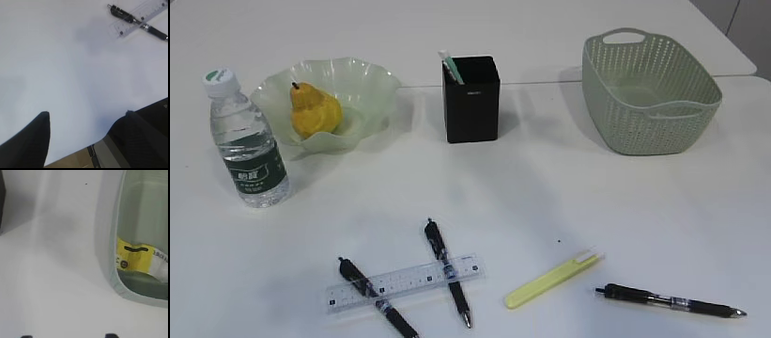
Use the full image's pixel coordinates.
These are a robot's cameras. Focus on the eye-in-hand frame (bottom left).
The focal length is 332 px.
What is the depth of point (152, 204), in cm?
46.8
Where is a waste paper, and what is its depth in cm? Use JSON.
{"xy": [160, 263], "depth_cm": 43.9}
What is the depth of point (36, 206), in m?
0.459
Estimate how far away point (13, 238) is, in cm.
44.7
